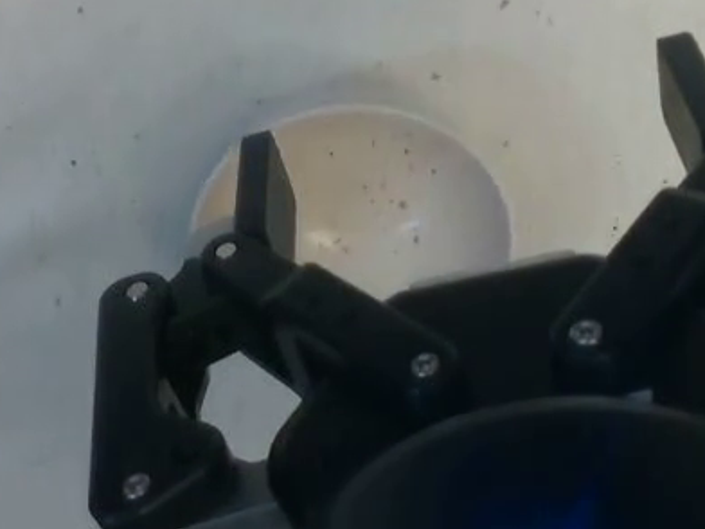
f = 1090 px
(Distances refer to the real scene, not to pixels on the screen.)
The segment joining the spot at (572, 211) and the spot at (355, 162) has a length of 9 cm.
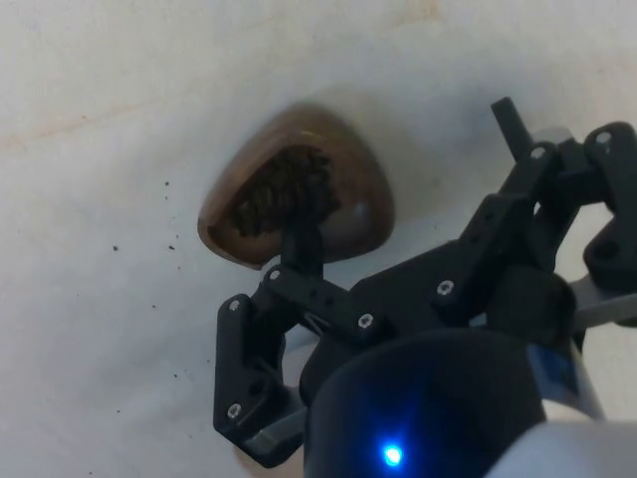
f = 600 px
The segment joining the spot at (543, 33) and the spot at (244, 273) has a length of 19 cm.
